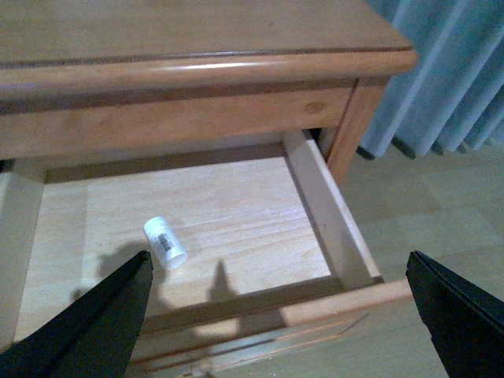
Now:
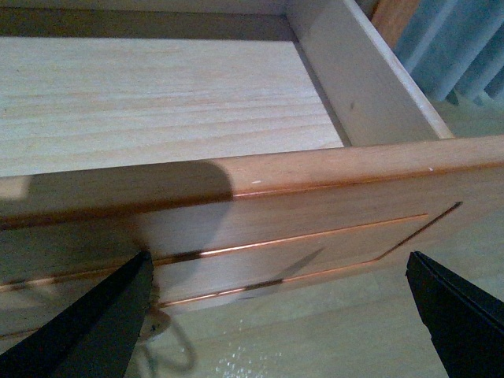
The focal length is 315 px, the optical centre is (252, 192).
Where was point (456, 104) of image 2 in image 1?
[441, 152]
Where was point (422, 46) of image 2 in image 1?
[400, 116]
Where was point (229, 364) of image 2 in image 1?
out of view
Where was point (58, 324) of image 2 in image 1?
on the gripper
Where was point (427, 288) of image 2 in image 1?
on the gripper
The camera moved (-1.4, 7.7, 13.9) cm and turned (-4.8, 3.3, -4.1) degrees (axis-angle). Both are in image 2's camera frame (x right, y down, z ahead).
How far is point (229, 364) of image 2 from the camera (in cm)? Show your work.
In image 1: out of view, so can't triangulate
Depth by eye: about 46.2 cm
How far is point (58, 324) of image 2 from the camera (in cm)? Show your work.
In image 1: it moves with the camera, so can't triangulate
Depth by eye: about 6.8 cm
